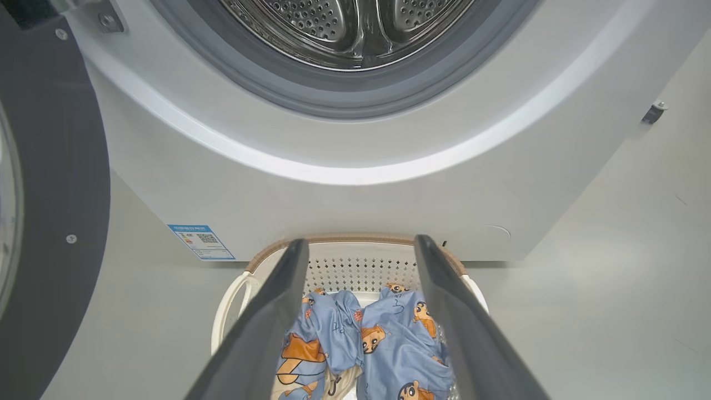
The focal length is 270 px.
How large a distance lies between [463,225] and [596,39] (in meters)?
0.249

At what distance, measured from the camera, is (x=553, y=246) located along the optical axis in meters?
0.568

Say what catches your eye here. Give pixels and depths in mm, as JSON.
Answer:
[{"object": "blue sticker", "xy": [201, 241], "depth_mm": 429}]

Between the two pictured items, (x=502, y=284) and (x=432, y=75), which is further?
(x=502, y=284)

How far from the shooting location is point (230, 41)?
0.244 meters

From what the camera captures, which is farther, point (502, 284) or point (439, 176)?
point (502, 284)

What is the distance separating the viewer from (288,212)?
372 millimetres

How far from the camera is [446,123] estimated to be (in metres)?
0.285

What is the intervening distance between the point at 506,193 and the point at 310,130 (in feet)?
0.828

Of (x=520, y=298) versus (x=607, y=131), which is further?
(x=520, y=298)

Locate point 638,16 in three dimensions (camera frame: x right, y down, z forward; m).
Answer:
(0.224, -0.153, 0.199)

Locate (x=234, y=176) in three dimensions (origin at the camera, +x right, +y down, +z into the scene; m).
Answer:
(-0.144, -0.039, 0.323)

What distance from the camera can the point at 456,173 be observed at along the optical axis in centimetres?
31.6

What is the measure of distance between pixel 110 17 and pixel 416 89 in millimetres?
268

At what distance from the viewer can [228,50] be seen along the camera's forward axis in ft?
0.795

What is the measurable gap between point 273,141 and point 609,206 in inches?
31.70

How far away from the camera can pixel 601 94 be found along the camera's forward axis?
23.9cm

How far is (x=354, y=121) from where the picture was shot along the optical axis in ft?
0.932
